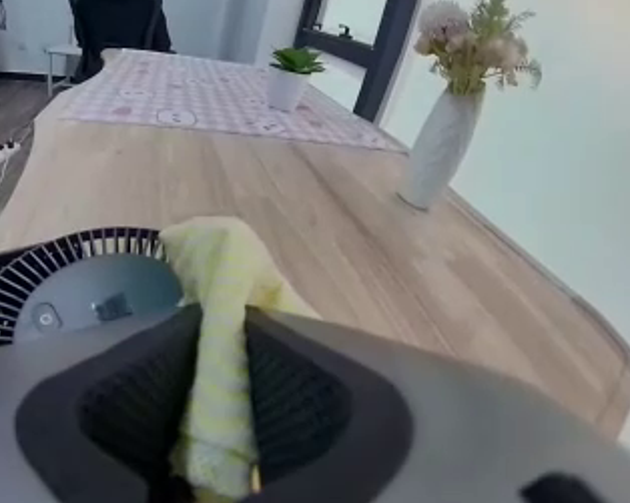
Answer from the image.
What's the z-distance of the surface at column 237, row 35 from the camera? About 210.5 cm.
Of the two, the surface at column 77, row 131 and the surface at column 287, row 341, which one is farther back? The surface at column 77, row 131.
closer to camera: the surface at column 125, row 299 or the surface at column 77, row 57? The surface at column 125, row 299.
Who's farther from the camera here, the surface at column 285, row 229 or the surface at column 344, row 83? The surface at column 344, row 83.
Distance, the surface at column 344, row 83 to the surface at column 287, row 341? About 171.9 cm.
